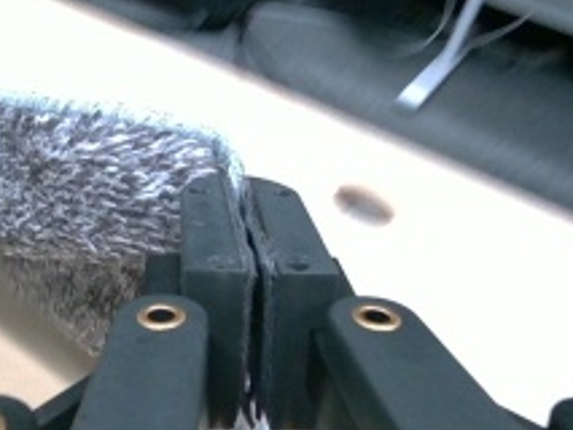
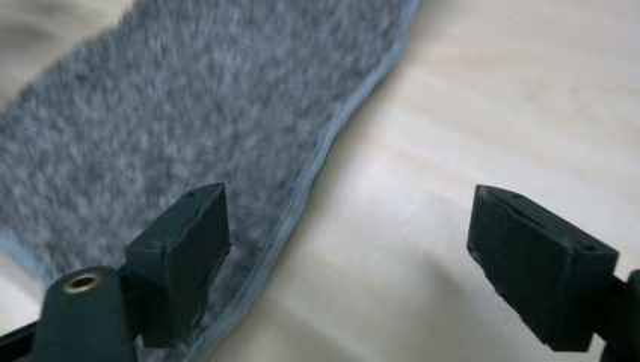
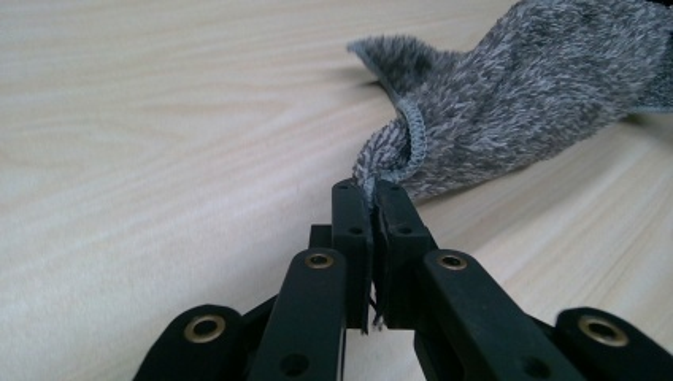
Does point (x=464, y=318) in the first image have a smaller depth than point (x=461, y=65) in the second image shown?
Nope
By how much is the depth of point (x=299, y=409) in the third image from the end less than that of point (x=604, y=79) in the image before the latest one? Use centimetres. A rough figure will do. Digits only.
6
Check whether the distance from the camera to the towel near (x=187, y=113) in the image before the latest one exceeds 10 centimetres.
Yep
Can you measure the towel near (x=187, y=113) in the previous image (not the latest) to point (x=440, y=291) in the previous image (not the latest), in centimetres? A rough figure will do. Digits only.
12
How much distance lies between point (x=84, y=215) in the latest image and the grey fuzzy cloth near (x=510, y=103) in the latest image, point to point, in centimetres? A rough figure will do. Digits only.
20
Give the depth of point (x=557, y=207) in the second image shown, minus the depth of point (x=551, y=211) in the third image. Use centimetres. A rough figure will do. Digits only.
-7
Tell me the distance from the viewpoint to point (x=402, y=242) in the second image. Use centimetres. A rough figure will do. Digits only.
11
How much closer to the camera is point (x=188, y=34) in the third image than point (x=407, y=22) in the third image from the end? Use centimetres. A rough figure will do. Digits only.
196
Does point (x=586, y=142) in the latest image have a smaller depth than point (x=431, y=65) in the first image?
Yep
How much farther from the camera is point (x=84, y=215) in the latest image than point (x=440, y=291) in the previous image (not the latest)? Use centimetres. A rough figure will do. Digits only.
2
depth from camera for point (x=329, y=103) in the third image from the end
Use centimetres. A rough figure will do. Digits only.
179
